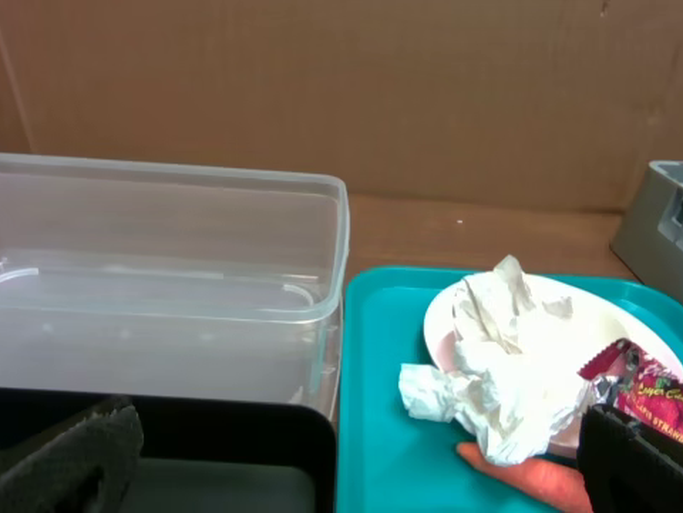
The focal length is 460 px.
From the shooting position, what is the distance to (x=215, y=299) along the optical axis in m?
0.394

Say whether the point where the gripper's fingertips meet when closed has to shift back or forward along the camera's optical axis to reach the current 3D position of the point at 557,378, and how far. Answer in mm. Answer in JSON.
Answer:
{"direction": "forward", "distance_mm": 143}

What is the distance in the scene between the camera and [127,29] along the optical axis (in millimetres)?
534

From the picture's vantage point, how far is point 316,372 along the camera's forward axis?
12.52 inches

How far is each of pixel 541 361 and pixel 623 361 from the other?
0.040m

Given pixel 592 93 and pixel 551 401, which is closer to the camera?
pixel 551 401

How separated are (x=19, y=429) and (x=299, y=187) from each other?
0.779ft

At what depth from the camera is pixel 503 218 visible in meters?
0.572

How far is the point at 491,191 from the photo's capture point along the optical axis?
0.600 meters

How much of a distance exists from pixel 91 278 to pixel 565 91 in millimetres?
542

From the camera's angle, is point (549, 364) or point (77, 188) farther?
point (77, 188)

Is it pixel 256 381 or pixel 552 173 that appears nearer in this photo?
pixel 256 381

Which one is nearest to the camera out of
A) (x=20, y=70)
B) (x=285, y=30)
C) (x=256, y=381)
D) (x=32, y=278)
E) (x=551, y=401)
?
(x=551, y=401)

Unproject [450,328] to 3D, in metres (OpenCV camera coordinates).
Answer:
(0.082, 0.054, 0.343)

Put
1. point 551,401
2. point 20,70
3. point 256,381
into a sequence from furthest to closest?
point 20,70 > point 256,381 > point 551,401

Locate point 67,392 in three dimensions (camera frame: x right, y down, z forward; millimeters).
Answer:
(-146, 73, 251)

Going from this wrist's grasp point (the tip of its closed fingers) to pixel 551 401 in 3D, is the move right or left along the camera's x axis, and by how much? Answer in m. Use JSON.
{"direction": "right", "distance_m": 0.106}

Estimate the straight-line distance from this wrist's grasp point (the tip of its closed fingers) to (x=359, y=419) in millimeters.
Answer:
210

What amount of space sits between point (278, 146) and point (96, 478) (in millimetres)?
541

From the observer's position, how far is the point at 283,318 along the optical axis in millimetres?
232

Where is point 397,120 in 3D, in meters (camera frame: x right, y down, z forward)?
(0.069, -0.166, 0.564)

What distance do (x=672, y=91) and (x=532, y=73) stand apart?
169mm

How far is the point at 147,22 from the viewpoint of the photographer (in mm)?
529

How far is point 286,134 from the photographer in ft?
1.913

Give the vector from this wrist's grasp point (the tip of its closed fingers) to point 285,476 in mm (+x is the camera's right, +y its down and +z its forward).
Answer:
(-35, 90, 165)

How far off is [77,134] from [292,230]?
1.260 feet

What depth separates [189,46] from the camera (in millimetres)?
539
